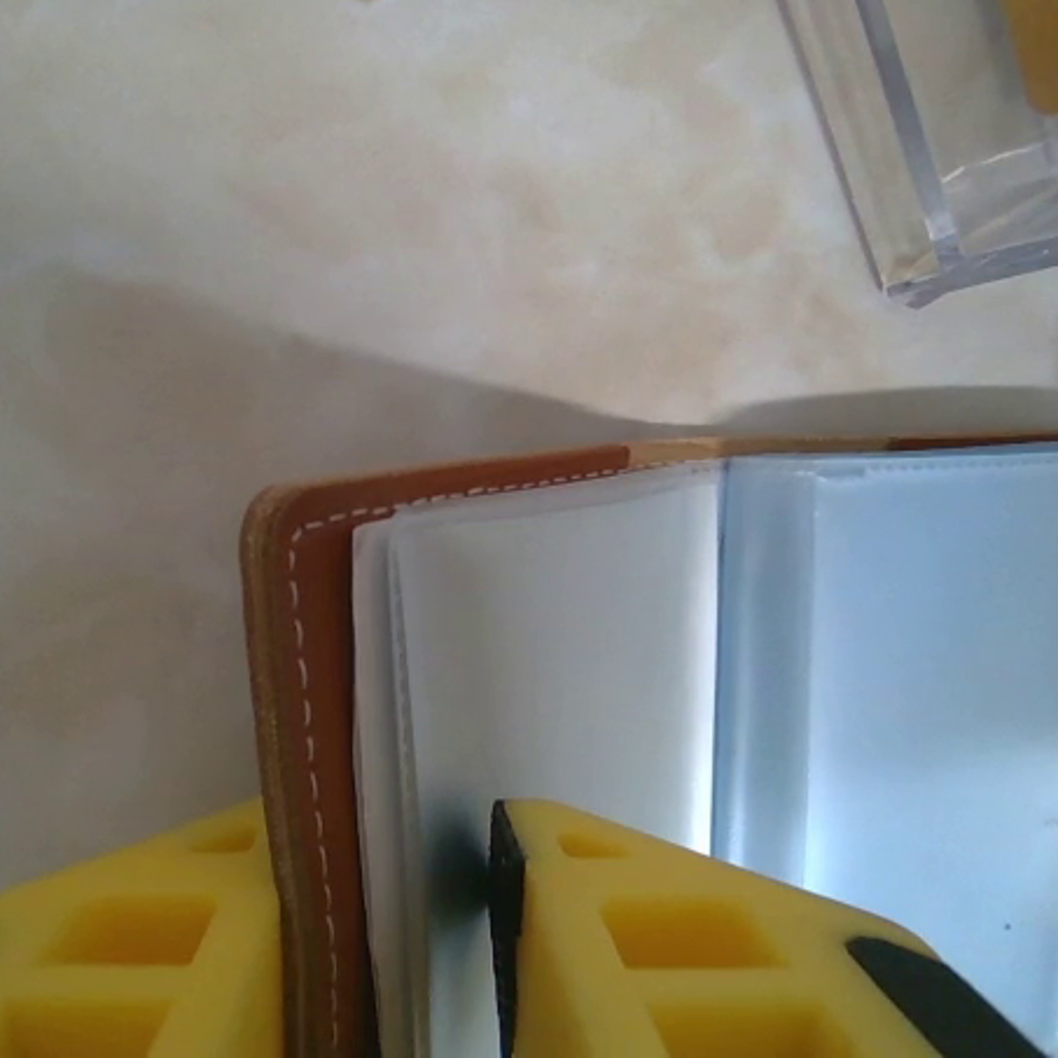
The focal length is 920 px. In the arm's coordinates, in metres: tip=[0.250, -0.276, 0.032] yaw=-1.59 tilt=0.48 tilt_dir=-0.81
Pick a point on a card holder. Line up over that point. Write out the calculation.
Card holder: at (919, 620)
Going straight down, the gripper lands at: (410, 840)
Offset right in the picture ≈ 0.072 m
Offset up in the picture ≈ 0.015 m
Picture right, in the arm's axes = (cos(yaw), sin(yaw)) = (cos(-1.59), sin(-1.59)) = (-0.019, -1.000)
Picture up, in the arm's axes = (-sin(yaw), cos(yaw)) = (1.000, -0.019)
Move = offset right × picture right + offset up × picture up = 0.072 × (-0.019, -1.000) + 0.015 × (1.000, -0.019) = (0.014, -0.072) m
Target = tip + move = (0.250, -0.276) + (0.014, -0.072) = (0.264, -0.348) m
Distance to move = √(0.014² + (-0.072)²) = 0.073 m
Lined up before moving (within 0.02 m)? 0.073 ≥ 0.02, so no
